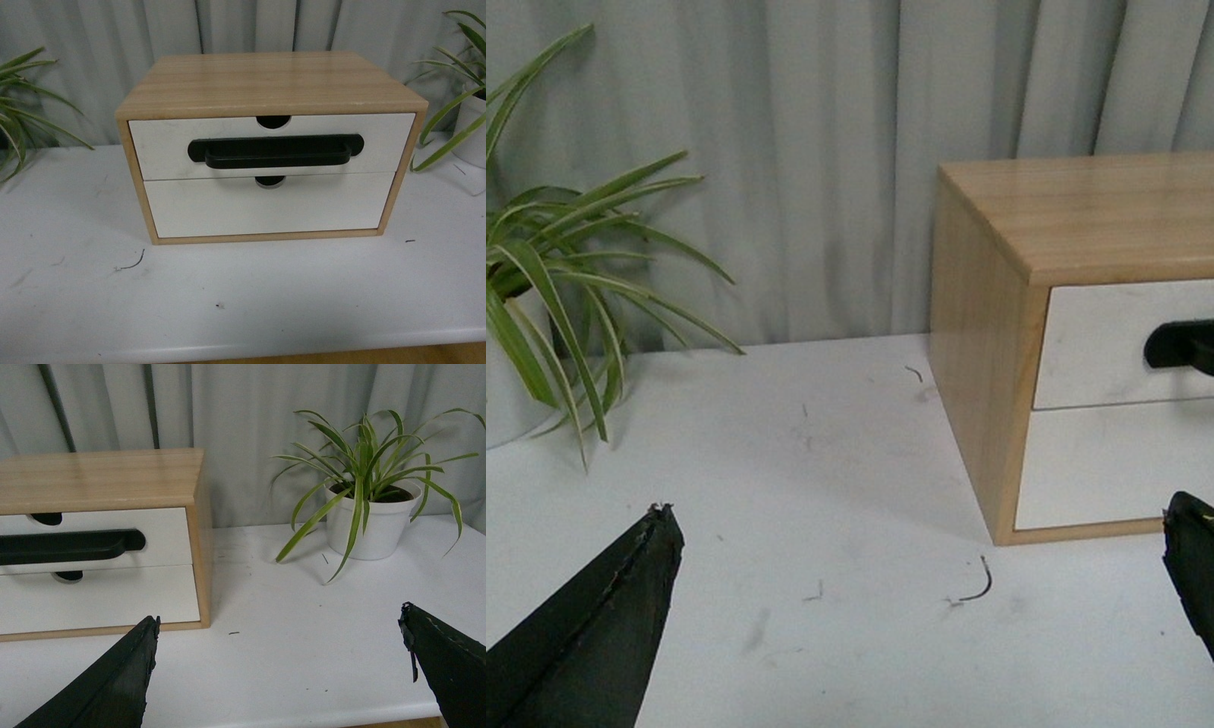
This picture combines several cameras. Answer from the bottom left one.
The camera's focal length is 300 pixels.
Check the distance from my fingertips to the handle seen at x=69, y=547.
0.323 metres
